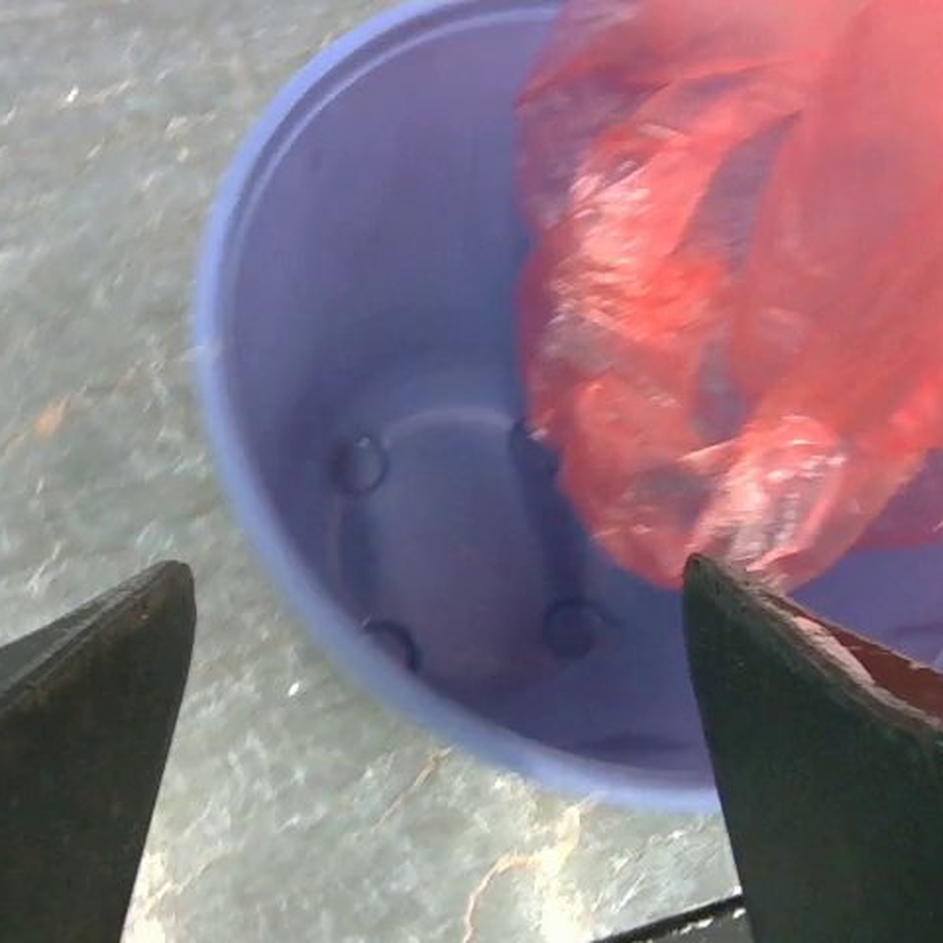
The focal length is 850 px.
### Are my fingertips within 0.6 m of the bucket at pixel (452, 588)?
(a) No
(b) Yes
(b) Yes

